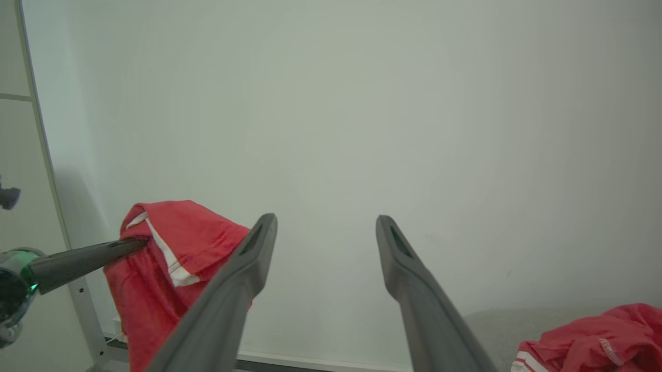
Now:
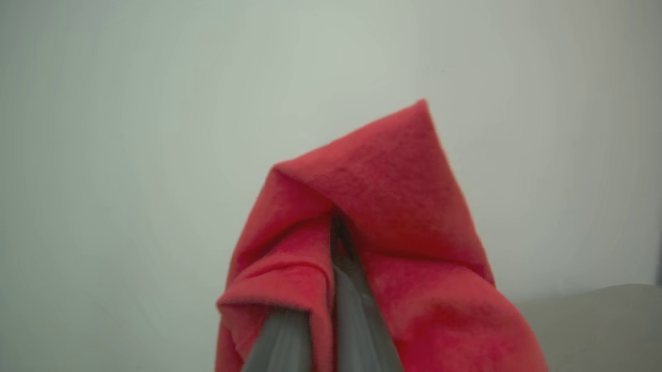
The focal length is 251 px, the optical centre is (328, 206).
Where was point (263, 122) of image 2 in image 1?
[415, 67]
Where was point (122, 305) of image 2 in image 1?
[286, 266]
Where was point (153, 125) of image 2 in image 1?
[302, 92]
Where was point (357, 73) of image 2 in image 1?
out of view
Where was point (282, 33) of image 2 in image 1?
out of view
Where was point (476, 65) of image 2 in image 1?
out of view
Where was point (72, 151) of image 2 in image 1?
[238, 129]
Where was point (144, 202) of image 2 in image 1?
[299, 170]
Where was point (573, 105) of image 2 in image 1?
out of view
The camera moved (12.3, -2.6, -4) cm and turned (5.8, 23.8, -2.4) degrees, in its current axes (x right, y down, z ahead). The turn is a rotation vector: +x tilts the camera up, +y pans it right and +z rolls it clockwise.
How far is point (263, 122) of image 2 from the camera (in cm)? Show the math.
Same point in image 1: (415, 67)
Lens distortion: small
Without the rotation = (415, 67) rotated by (-5.8, -23.8, 2.4) degrees = (311, 106)
Parallax in x = 311 - 263 = 48 px
Pixels from centre = 311 - 328 = -17 px
Depth = (focal length × move right - pixels from centre × move ahead) / parallax = (251 × 12.3 - (-17) × (-4)) / 48 = (3087.3 - 68) / 48 = 3019.3 / 48 = 62.9 cm
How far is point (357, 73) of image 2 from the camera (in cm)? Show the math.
Same point in image 1: out of view, so can't triangulate
Depth ≈ 63.4 cm
